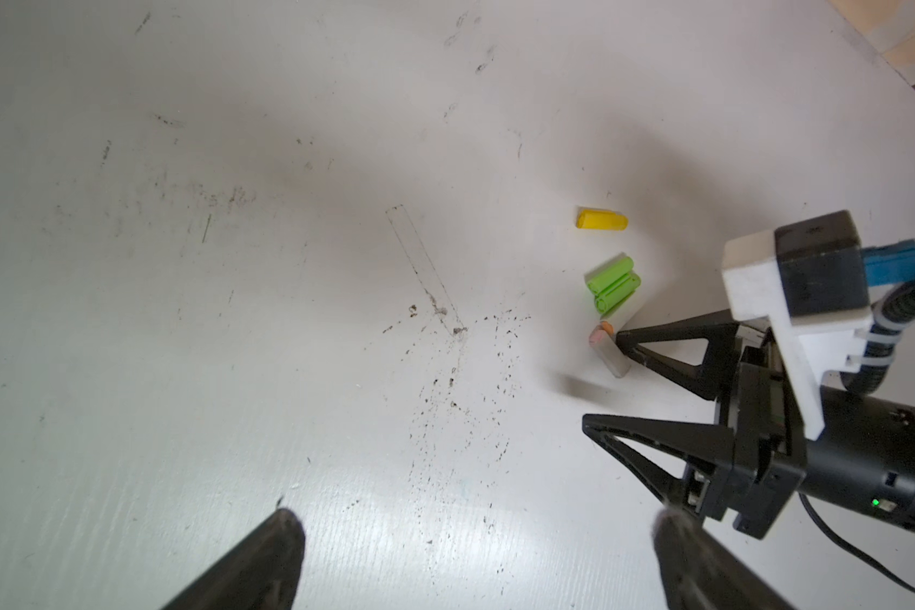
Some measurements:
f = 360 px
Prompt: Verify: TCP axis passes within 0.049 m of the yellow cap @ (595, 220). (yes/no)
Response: No

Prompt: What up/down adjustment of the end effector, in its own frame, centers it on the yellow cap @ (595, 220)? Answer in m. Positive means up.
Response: 0.032

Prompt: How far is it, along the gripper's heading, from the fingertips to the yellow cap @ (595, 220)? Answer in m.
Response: 0.212

